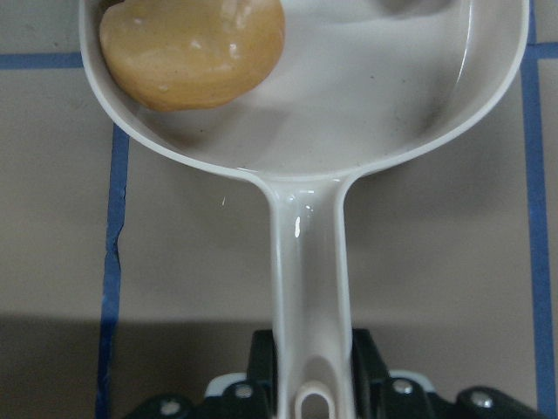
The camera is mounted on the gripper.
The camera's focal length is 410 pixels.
(1) distance camera pixel (391, 68)
I need it in mm. No need to be exact. Say it as you would aloud.
Solution: Two hundred twenty-two millimetres.
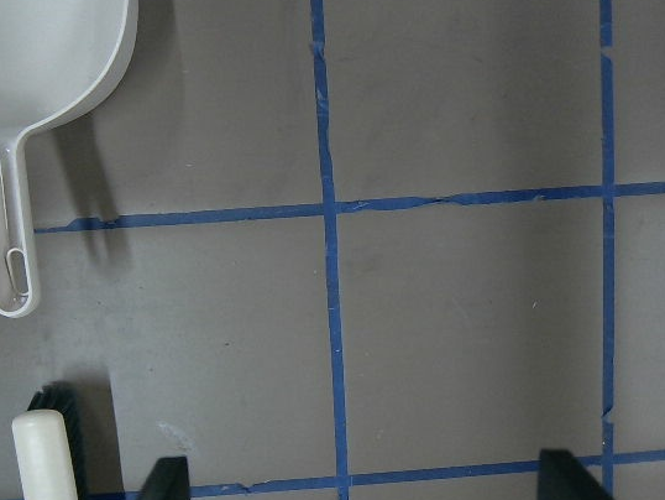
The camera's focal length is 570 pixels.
(2) distance camera pixel (378, 395)
I need it in mm. No need to be exact. Say it as you would aloud.
Solution: Four hundred ninety-seven millimetres.
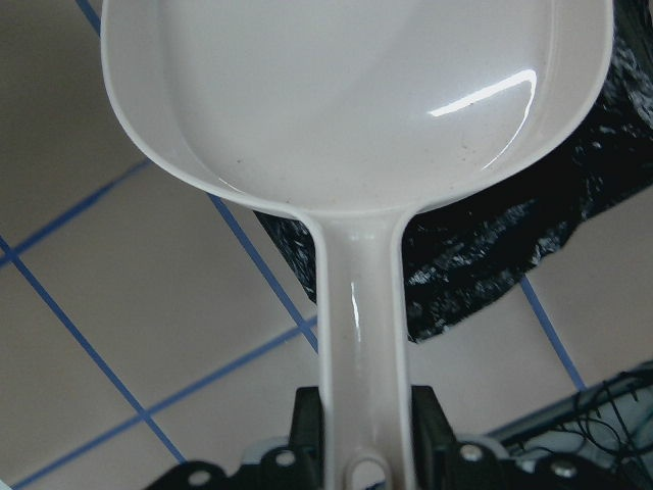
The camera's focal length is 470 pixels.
(3) distance camera pixel (84, 116)
I need it in mm. No need to be exact. Say it as you would aloud.
Solution: Four hundred ninety-six millimetres.
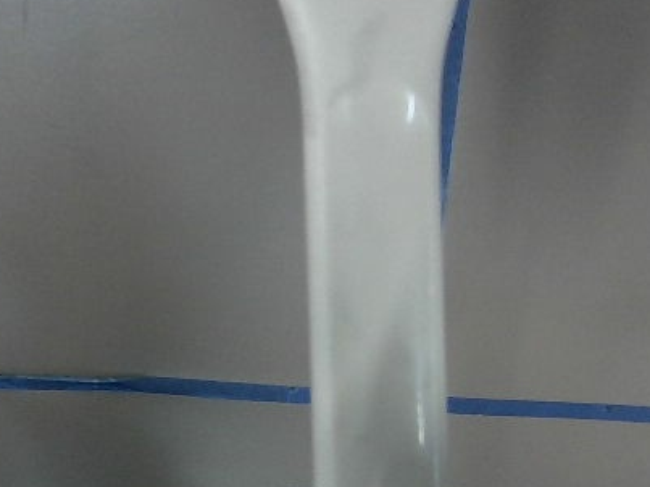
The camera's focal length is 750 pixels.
(4) distance camera pixel (562, 84)
I need it in mm. No need to be exact. Say it as you would aloud.
Solution: Two hundred eighty-two millimetres.
